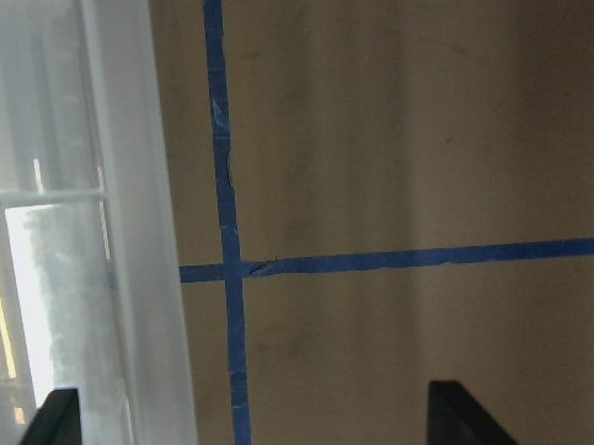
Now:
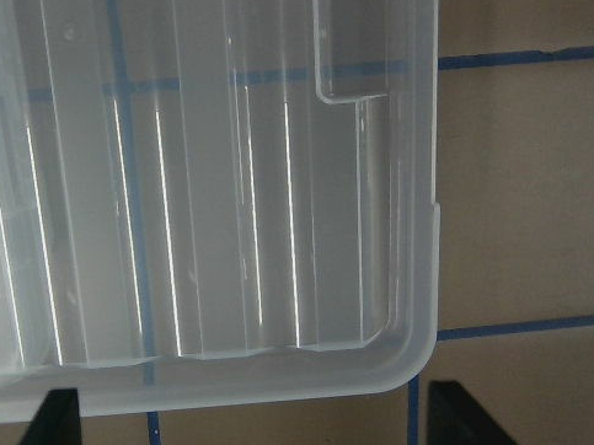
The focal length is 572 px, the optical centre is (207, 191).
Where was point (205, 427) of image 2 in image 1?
out of view
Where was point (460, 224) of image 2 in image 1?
out of view
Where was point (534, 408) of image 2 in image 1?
out of view
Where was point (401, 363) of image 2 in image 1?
out of view
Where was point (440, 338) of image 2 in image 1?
out of view
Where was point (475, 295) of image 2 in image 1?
out of view
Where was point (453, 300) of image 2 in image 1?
out of view
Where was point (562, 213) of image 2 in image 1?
out of view
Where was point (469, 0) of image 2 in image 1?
out of view
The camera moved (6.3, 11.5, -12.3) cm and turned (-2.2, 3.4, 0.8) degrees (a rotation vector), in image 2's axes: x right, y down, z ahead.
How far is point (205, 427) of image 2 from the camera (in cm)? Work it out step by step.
In image 1: out of view, so can't triangulate
Estimated depth ≈ 52.2 cm
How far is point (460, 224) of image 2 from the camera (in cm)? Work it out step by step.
In image 1: out of view, so can't triangulate
Estimated depth ≈ 49.1 cm
